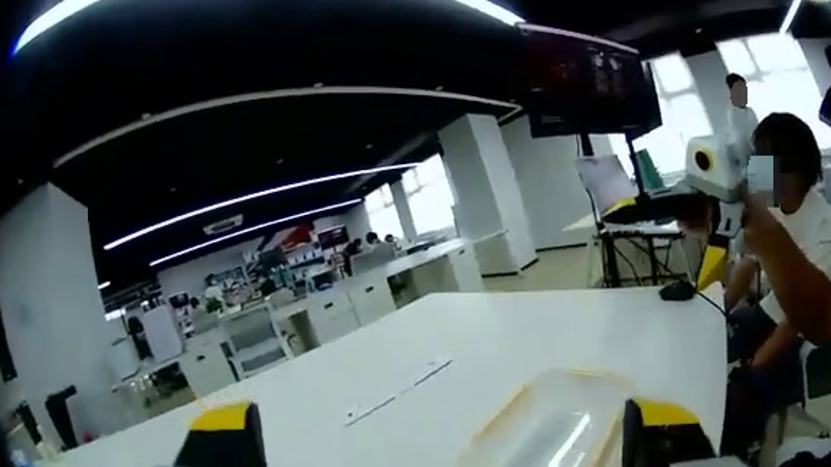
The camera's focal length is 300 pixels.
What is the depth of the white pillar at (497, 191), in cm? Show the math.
Actual size ≈ 101.9 cm
Edge pixels: (457, 201), (519, 187)
Size in the image = √((519 - 457)² + (201 - 187)²) = 64 px
Depth = focal length · actual size / size in the image = 300 · 101.9 / 64 = 477.7 cm
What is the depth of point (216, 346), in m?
1.77
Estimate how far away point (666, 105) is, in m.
3.03
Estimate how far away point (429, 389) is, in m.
0.58
